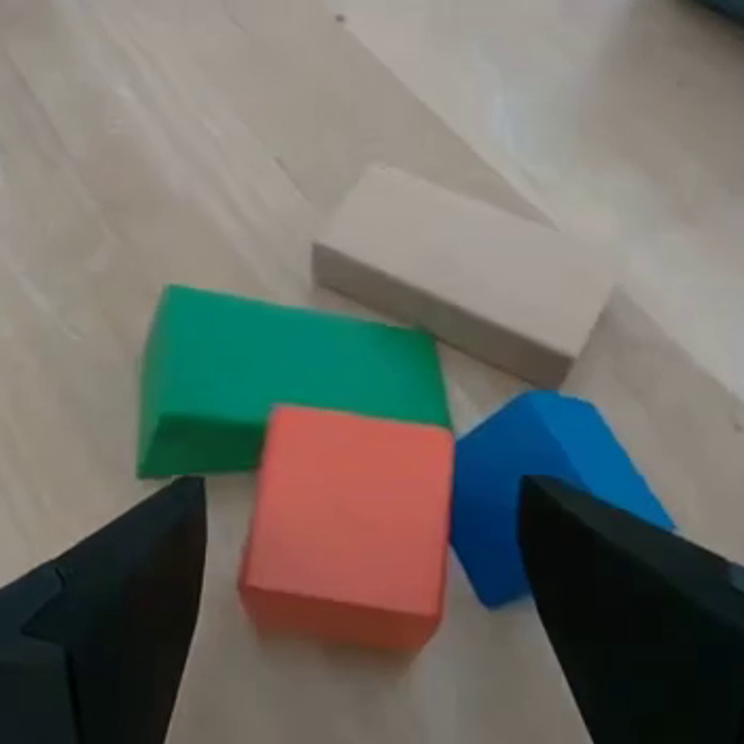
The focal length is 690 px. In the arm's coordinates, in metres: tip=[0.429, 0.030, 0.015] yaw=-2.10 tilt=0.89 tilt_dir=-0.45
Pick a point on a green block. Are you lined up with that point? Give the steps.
Green block: pixel (291, 382)
Spot straight below the gripper: (360, 500)
Error right in the picture ~ -0.013 m
Error up in the picture ~ 0.027 m
Picture right, in the arm's axes = (cos(yaw), sin(yaw)) = (cos(-2.10), sin(-2.10)) = (-0.505, -0.863)
Picture up, in the arm's axes = (-sin(yaw), cos(yaw)) = (0.863, -0.505)
Move = error right * picture right + error up * picture up = -0.013 * (-0.505, -0.863) + 0.027 * (0.863, -0.505) = (0.030, -0.002) m
New position = tip + move = (0.429, 0.030) + (0.030, -0.002) = (0.459, 0.028) m
Distance to move = sqrt(0.030**2 + (-0.002)**2) = 0.030 m
Lined up (within 0.02 m)? 0.030 >= 0.02, so no
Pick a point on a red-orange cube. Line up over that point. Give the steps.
Red-orange cube: pixel (344, 520)
Spot straight below the gripper: (360, 500)
Error right in the picture ~ -0.003 m
Error up in the picture ~ -0.005 m
Picture right, in the arm's axes = (cos(yaw), sin(yaw)) = (cos(-2.10), sin(-2.10)) = (-0.505, -0.863)
Picture up, in the arm's axes = (-sin(yaw), cos(yaw)) = (0.863, -0.505)
Move = error right * picture right + error up * picture up = -0.003 * (-0.505, -0.863) + (-0.005) * (0.863, -0.505) = (-0.003, 0.005) m
New position = tip + move = (0.429, 0.030) + (-0.003, 0.005) = (0.426, 0.035) m
Distance to move = sqrt((-0.003)**2 + 0.005**2) = 0.006 m
Already lined up (within 0.02 m)? 0.006 < 0.02, so yes
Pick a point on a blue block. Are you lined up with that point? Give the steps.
Blue block: pixel (499, 477)
Spot straight below the gripper: (360, 500)
Error right in the picture ~ 0.024 m
Error up in the picture ~ 0.008 m
Picture right, in the arm's axes = (cos(yaw), sin(yaw)) = (cos(-2.10), sin(-2.10)) = (-0.505, -0.863)
Picture up, in the arm's axes = (-sin(yaw), cos(yaw)) = (0.863, -0.505)
Move = error right * picture right + error up * picture up = 0.024 * (-0.505, -0.863) + 0.008 * (0.863, -0.505) = (-0.005, -0.025) m
New position = tip + move = (0.429, 0.030) + (-0.005, -0.025) = (0.424, 0.005) m
Distance to move = sqrt((-0.005)**2 + (-0.025)**2) = 0.025 m
Lined up (within 0.02 m)? 0.025 >= 0.02, so no
